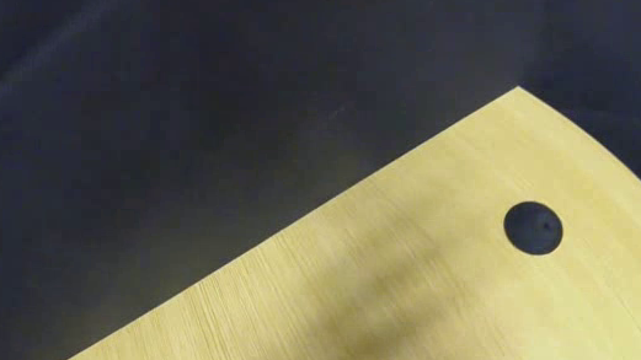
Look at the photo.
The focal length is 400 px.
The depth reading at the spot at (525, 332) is 26.4 cm.
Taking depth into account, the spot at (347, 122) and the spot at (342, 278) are 15.5 cm apart.
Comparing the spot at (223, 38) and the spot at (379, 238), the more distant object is the spot at (379, 238).
